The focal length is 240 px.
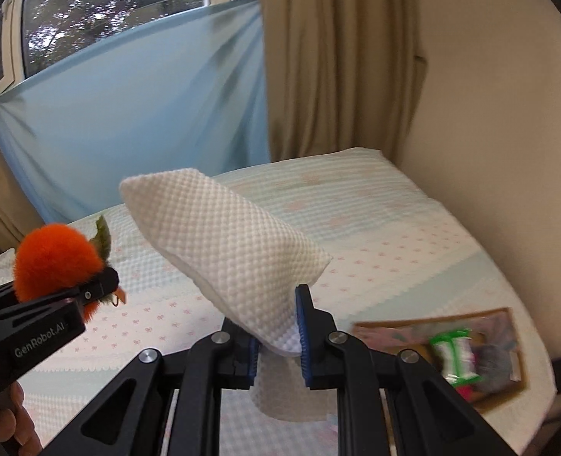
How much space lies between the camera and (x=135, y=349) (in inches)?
14.03

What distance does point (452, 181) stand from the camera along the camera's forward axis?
64.8cm

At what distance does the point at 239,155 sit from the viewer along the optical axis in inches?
35.60

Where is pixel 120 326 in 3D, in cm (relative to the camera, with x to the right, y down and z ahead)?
(-33.7, 20.8, 38.5)

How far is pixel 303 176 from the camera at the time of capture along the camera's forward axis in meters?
0.643

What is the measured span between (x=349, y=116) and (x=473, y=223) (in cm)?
57.2

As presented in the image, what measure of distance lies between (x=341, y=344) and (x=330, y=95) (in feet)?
2.555

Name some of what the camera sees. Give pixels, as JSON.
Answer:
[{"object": "window", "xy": [114, 10]}]

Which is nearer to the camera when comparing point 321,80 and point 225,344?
point 225,344

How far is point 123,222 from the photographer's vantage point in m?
0.567

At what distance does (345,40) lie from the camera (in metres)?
0.546

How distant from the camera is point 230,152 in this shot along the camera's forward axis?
88.3 centimetres

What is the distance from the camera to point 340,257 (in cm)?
48.0

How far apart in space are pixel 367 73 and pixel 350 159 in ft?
1.122

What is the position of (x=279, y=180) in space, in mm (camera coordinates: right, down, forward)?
(-1, -128, 631)

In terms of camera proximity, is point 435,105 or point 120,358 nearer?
point 120,358

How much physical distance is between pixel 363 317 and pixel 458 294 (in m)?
0.231
